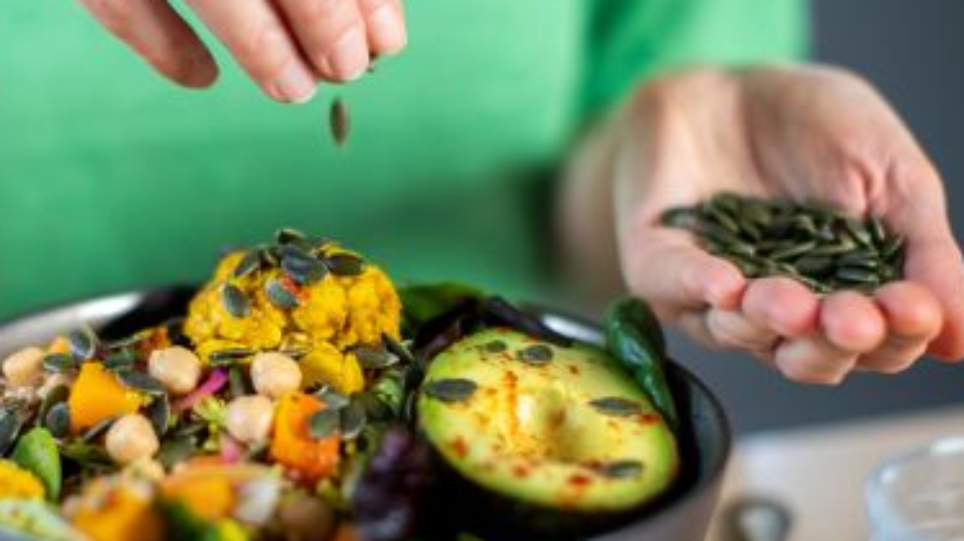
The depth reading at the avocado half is 522 mm.
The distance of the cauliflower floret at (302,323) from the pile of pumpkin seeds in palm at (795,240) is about 148 mm.
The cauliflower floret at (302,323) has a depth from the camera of 555 mm.
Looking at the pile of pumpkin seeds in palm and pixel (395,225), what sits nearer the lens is the pile of pumpkin seeds in palm.
